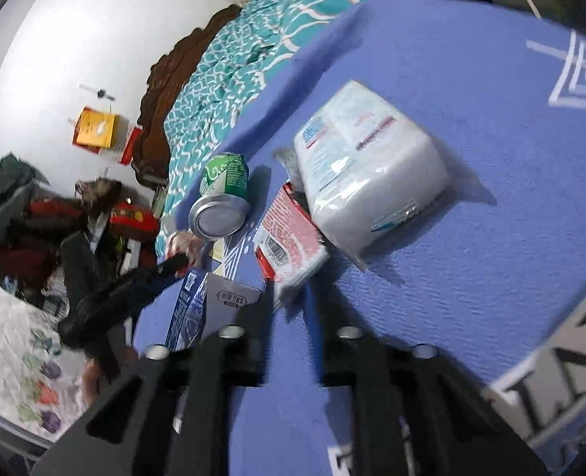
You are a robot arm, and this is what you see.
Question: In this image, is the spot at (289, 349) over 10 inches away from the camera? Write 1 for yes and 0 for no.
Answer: 0

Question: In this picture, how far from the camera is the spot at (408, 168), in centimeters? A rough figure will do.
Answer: 8 centimeters, roughly.

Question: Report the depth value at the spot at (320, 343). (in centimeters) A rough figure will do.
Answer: Around 8 centimeters.

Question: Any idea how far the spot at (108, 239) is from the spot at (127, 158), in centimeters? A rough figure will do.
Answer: Straight line: 73 centimeters.

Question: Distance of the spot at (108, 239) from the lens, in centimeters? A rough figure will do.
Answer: Somewhere near 159 centimeters.

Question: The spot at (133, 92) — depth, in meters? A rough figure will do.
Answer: The spot at (133, 92) sits about 1.42 meters away.

